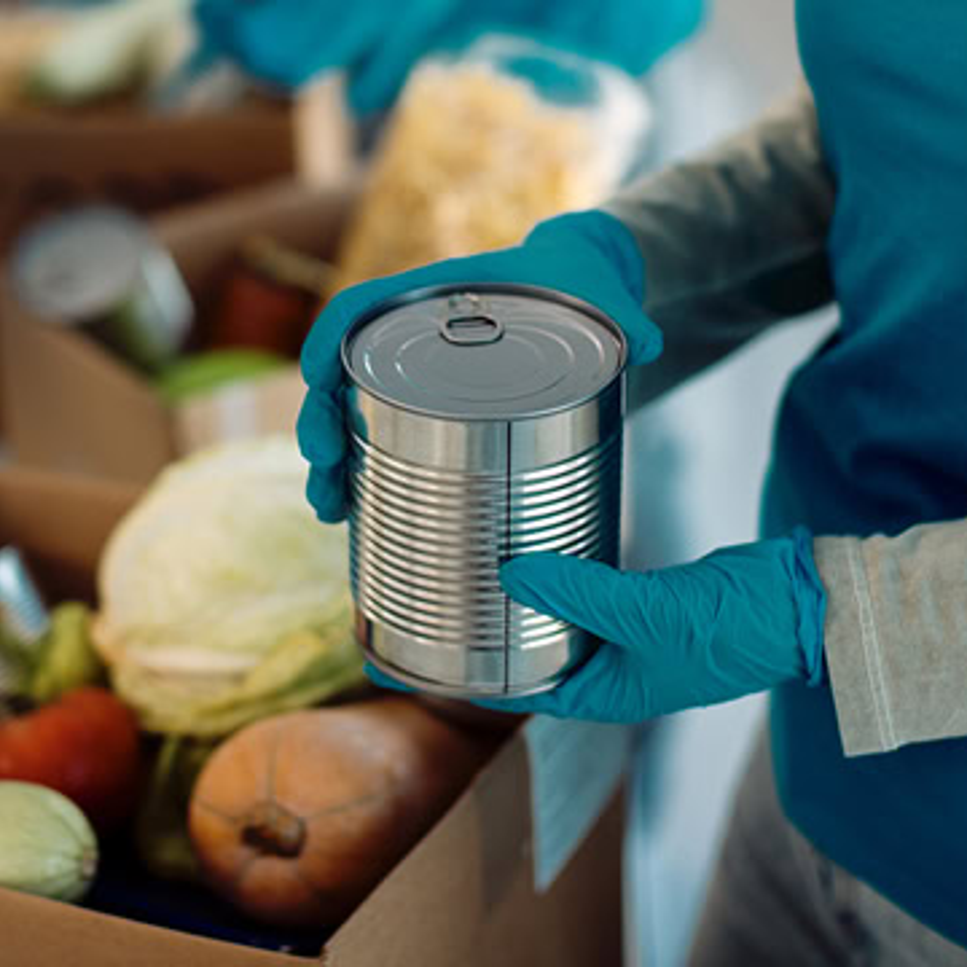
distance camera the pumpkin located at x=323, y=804 0.897 m.
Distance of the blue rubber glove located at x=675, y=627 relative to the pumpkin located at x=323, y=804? 0.161 m.
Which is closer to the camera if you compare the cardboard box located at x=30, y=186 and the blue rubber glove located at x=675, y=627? The blue rubber glove.
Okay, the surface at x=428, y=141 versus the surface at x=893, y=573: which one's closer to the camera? The surface at x=893, y=573.
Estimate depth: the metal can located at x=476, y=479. 0.765 m.
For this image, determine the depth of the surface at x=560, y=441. 0.764 m.
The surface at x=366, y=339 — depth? 0.809 m.
